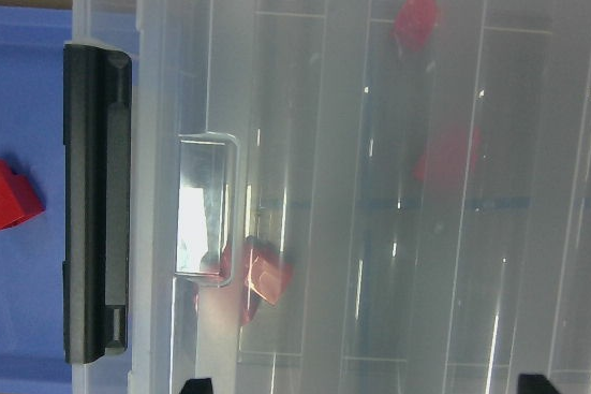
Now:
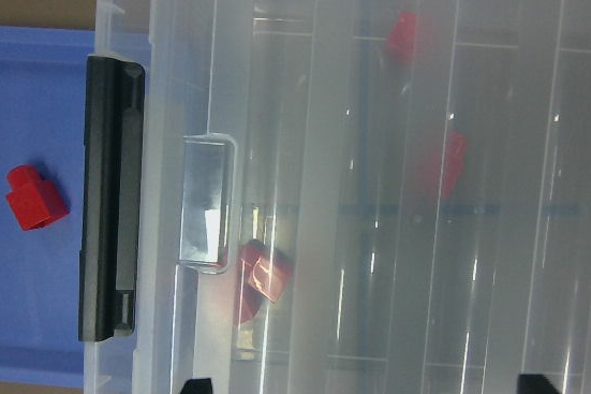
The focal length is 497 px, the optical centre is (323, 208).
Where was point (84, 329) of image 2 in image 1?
[71, 349]
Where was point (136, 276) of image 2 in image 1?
[128, 290]
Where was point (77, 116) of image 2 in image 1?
[50, 104]
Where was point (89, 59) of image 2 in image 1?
[67, 47]
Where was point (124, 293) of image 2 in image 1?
[115, 308]
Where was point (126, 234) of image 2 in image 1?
[114, 244]
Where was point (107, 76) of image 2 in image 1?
[89, 68]
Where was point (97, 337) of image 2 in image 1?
[86, 358]
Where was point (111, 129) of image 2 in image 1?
[94, 127]
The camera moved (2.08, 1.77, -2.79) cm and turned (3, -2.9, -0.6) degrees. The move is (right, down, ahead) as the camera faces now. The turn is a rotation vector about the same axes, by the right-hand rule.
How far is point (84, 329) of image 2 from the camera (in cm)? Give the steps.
In image 1: (71, 349)
Lens distortion: small
Without the rotation = (71, 349) rotated by (-3, 2.9, 0.6) degrees = (97, 371)
Parallax in y = 371 − 329 = 42 px
Pixels from centre = 371 − 208 = 163 px
Depth = (focal length × move down − pixels from centre × move ahead) ÷ parallax = (497 × 1.77 − 163 × (-2.79)) ÷ 42 = (879.69 − (-454.77)) ÷ 42 = 1334.46 ÷ 42 = 31.8 cm
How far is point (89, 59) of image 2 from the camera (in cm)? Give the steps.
In image 1: (67, 47)
Lens distortion: small
Without the rotation = (67, 47) rotated by (-3, 2.9, 0.6) degrees = (103, 76)
Parallax in y = 76 − 59 = 17 px
Pixels from centre = 76 − 208 = -132 px
Depth = (focal length × move down − pixels from centre × move ahead) ÷ parallax = (497 × 1.77 − (-132) × (-2.79)) ÷ 17 = (879.69 − 368.28) ÷ 17 = 511.41 ÷ 17 = 30.1 cm
